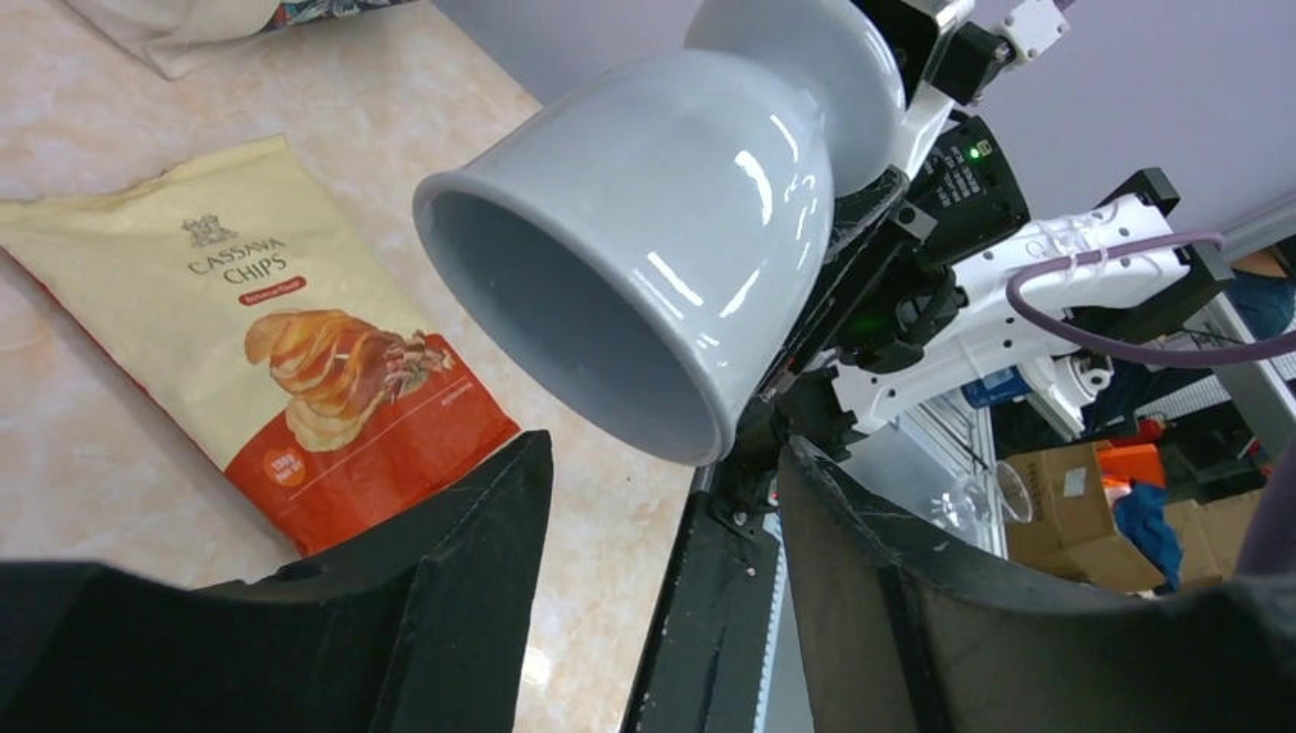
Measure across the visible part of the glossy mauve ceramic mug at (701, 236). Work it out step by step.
Physical size ~ 12.1 cm
Edges: (512, 357), (903, 109)
Size in pixels = sqrt((903 - 512)**2 + (357 - 109)**2) = 463 px
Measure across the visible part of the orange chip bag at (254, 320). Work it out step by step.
Physical size ~ 18.2 cm
Edges: (156, 402), (357, 236)
Size in pixels = sqrt((357 - 156)**2 + (402 - 236)**2) = 261 px
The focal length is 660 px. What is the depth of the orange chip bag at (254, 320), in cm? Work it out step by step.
Distance = focal length * physical size / size in pixels = 660 * 18.2 / 261 = 46.0 cm
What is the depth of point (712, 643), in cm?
58.1
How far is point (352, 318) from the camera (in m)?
0.47
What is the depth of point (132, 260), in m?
0.40
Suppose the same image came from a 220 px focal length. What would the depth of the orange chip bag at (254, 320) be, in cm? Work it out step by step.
Distance = focal length * physical size / size in pixels = 220 * 18.2 / 261 = 15.3 cm
